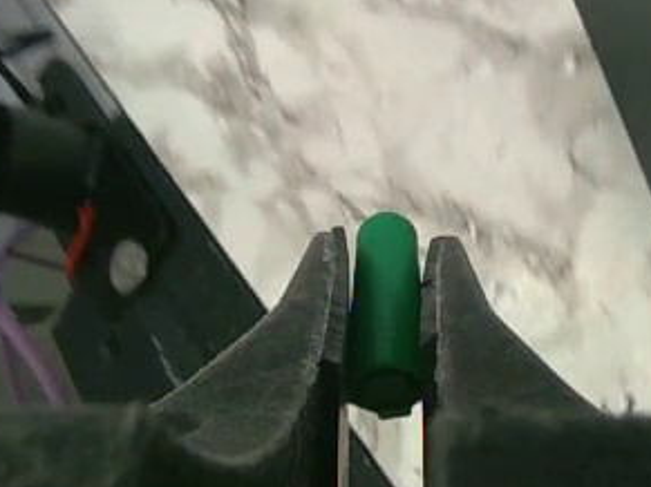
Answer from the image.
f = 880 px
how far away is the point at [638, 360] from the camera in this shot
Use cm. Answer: That's 29.9 centimeters.
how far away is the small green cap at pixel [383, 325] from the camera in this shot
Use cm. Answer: That's 12.4 centimeters.
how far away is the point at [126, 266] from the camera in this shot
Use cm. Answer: That's 50.4 centimeters.
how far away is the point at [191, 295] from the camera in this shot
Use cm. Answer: That's 47.1 centimeters.
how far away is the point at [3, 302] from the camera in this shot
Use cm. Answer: That's 59.6 centimeters.
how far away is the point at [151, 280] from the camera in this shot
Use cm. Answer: That's 49.5 centimeters.
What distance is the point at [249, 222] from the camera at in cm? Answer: Depth: 45.0 centimeters.
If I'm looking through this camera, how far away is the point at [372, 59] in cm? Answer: The depth is 40.8 centimeters.
